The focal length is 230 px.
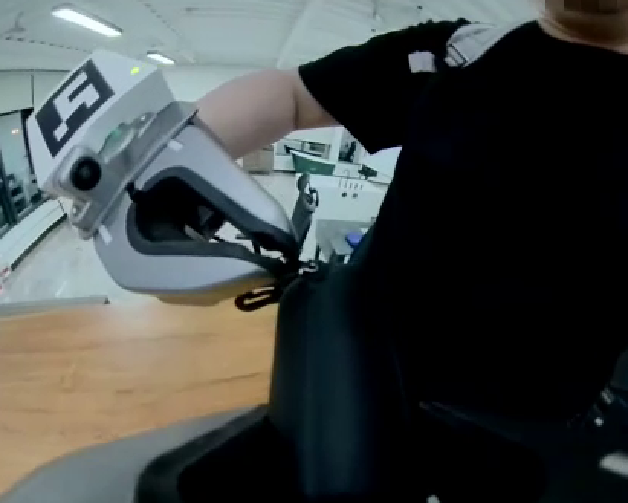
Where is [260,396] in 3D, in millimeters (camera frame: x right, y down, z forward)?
(-105, 264, 370)

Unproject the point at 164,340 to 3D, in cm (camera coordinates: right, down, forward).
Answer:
(-33.8, 18.4, 44.6)

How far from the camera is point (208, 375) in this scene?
1.290 ft

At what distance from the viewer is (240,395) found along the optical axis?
1.209 ft

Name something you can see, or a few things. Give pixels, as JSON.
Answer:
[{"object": "case", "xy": [343, 408]}]

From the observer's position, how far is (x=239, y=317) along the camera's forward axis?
529 mm

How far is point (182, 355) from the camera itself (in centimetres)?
42.1

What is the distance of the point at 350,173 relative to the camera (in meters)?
3.70

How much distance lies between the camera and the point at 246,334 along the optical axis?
490 millimetres

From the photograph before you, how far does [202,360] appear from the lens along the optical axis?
1.379 feet

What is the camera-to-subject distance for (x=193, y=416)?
1.052 ft
